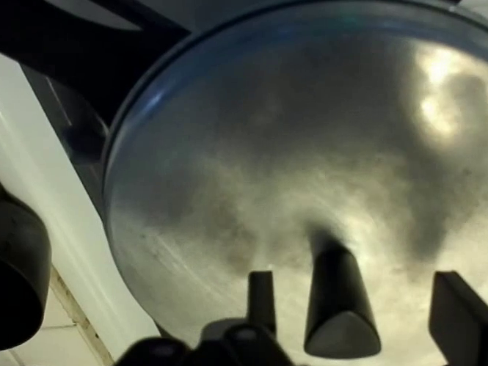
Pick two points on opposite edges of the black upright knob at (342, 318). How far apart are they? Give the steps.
Physical size: about 3.5 cm
Endpoints: (342, 247), (342, 359)
Size in pixels = 359 - 247 = 112 px
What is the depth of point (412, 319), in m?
0.195
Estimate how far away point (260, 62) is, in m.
0.138
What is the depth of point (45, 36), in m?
0.158
